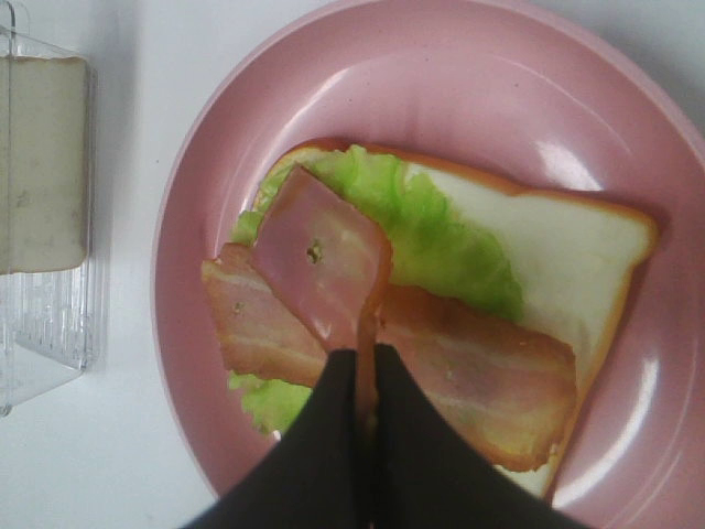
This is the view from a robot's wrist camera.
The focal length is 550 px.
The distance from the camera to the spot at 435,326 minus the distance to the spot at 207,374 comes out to -5.8 cm.
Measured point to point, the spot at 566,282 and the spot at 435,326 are 3.9 cm apart.
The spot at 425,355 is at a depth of 16.6 cm.
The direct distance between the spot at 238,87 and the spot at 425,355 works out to 11.7 cm.
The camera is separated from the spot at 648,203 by 15.1 cm.
